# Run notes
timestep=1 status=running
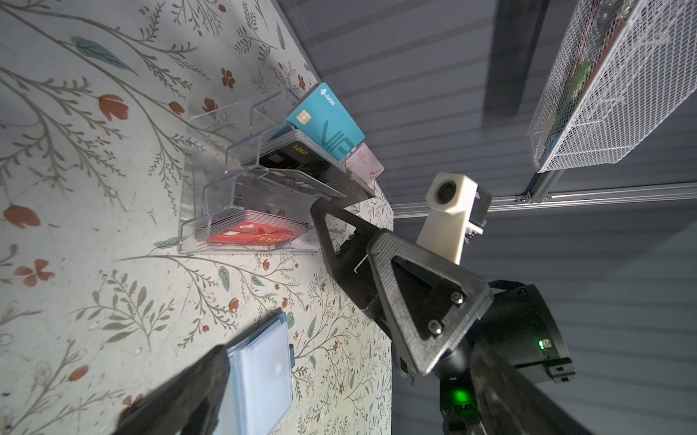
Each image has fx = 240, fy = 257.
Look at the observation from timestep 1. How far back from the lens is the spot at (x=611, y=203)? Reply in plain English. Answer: Around 71.4 centimeters.
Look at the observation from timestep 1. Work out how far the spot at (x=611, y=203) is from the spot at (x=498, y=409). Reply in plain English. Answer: About 96.5 centimeters apart.
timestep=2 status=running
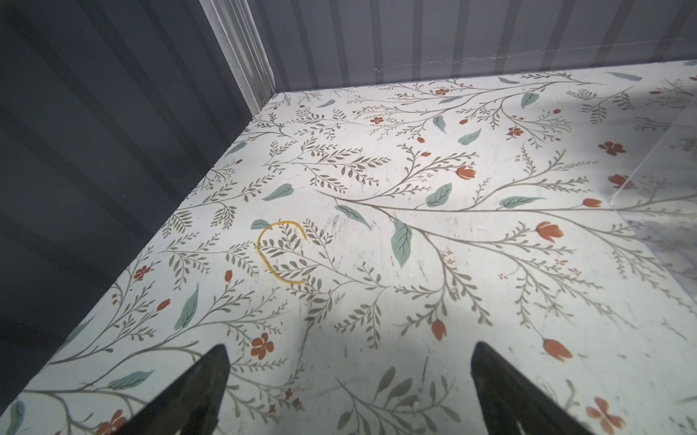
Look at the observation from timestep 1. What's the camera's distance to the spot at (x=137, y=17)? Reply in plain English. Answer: Around 16.9 centimeters.
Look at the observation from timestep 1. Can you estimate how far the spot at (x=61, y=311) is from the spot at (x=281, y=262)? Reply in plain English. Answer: ~18.3 centimeters
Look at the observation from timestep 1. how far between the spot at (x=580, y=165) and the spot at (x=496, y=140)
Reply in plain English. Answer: Straight line: 18.8 centimeters.
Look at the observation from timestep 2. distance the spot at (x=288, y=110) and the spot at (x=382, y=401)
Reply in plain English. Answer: I get 34.6 centimeters.
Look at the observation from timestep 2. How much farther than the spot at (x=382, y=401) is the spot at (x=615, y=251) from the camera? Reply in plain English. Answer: I'd say 2.6 centimeters.
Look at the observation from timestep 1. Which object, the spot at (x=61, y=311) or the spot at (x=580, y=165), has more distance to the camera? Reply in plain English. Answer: The spot at (x=580, y=165), I'd say.
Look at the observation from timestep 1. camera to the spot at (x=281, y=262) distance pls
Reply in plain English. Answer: Its depth is about 29.8 centimeters.
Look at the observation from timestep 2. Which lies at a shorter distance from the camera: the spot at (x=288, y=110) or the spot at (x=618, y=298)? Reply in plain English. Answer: I'd say the spot at (x=618, y=298).
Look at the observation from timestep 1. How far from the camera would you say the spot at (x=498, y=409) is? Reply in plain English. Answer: Roughly 7.9 centimeters.
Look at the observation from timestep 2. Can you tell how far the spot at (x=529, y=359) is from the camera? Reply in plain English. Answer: I'd say 12.5 centimeters.
